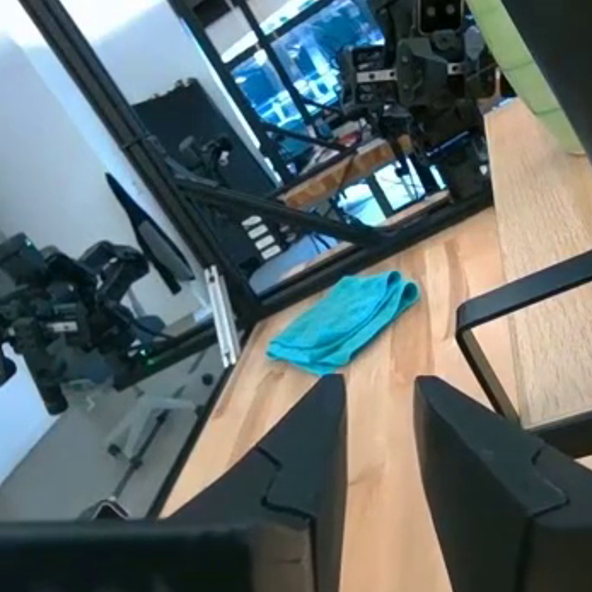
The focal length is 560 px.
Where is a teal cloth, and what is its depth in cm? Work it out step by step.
Pixel: (321, 340)
Opposite edges: (294, 365), (398, 274)
Size in the image = sqrt((398 - 294)^2 + (365 - 274)^2) = 138 px
Physical size ≈ 15.6 cm
Distance from the camera = focal length * physical size / size in the image = 560 * 15.6 / 138 = 63.3 cm
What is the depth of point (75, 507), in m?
2.761
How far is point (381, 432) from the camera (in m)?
0.429
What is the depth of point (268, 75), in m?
4.394
